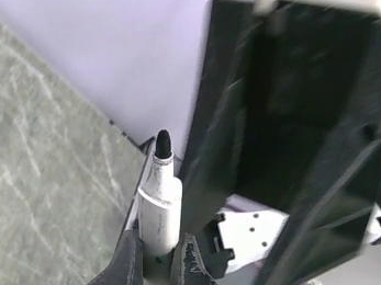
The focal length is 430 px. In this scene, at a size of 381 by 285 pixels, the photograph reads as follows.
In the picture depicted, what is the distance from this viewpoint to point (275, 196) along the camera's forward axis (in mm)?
214

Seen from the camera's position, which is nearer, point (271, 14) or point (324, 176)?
point (324, 176)

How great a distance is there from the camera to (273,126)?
0.653ft

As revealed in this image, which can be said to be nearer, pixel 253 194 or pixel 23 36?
pixel 253 194

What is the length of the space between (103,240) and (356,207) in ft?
1.430

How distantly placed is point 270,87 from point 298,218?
64 millimetres

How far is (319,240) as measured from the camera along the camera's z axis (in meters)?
0.175

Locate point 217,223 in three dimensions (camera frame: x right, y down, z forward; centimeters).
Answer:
(3.2, 9.4, 49.4)

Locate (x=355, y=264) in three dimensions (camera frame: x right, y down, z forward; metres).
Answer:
(0.405, 0.300, 1.032)

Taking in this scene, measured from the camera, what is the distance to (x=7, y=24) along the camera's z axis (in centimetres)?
68.3

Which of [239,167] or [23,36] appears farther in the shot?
[23,36]

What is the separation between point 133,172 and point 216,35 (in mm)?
519

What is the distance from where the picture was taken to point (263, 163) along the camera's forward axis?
21.0 cm

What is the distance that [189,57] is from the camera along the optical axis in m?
0.696

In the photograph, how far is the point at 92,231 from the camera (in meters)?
0.557

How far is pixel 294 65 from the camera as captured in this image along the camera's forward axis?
187mm

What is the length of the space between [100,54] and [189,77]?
0.484ft
